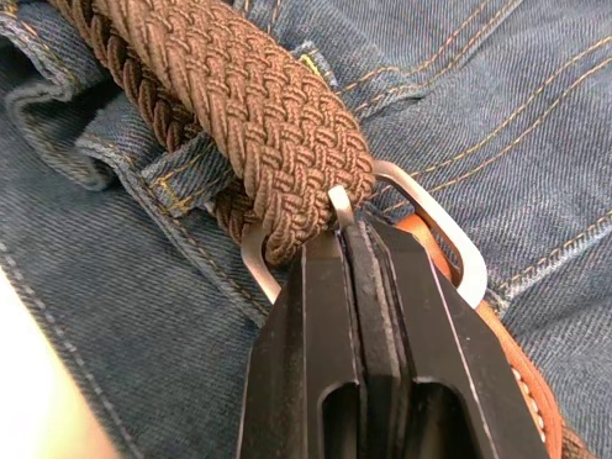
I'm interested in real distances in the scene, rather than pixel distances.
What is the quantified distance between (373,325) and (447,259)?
3.8 cm

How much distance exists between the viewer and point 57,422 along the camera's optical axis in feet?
0.35

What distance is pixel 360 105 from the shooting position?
0.13 m

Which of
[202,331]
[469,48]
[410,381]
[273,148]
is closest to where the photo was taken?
[410,381]

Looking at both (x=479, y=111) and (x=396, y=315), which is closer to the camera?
(x=396, y=315)

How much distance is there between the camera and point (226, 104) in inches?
3.47

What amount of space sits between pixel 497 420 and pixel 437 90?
0.10 metres

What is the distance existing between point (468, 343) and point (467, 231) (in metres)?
0.05

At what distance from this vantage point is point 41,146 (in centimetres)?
11.6

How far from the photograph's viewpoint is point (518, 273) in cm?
10.7

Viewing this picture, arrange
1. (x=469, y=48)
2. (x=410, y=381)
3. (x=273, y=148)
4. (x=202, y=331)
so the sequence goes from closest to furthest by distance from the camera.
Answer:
1. (x=410, y=381)
2. (x=273, y=148)
3. (x=202, y=331)
4. (x=469, y=48)

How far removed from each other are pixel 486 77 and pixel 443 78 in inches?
0.48

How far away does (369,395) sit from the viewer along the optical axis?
6.0cm

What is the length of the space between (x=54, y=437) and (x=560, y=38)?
0.17 meters

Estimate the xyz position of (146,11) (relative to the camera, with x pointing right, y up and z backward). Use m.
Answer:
(-0.031, 0.042, -0.094)

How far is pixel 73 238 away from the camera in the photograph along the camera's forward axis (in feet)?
0.39

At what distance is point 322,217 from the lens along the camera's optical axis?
88mm

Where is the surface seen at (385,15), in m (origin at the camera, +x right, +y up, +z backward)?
(0.025, 0.068, -0.153)

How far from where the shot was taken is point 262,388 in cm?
6.1

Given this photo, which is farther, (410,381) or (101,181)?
(101,181)

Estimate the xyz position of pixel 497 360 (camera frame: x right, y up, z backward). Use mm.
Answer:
(25, -17, -61)

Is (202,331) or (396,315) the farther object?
(202,331)

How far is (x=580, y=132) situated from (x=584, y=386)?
0.219ft
